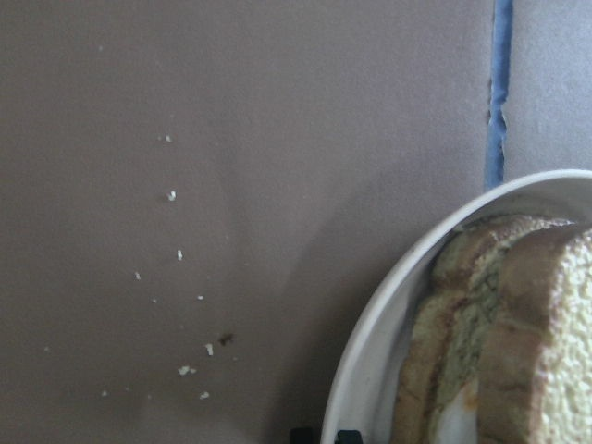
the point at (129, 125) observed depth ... 13.3 centimeters
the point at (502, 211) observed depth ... 16.6 centimeters
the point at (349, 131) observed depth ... 15.8 centimeters
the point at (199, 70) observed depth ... 13.9 centimeters
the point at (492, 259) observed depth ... 14.8 centimeters
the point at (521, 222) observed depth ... 15.2 centimeters
